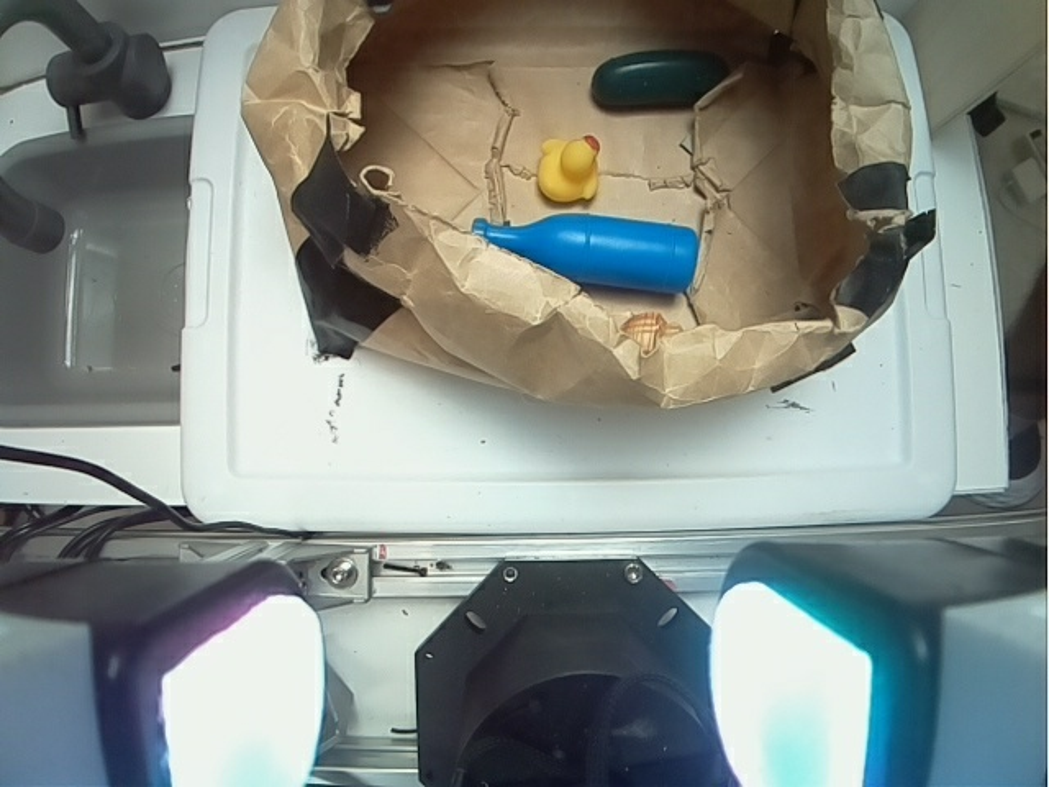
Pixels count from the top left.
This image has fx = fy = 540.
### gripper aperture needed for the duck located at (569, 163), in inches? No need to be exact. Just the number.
1

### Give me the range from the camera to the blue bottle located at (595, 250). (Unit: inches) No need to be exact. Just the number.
10

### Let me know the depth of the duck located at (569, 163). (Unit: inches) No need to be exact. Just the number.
10

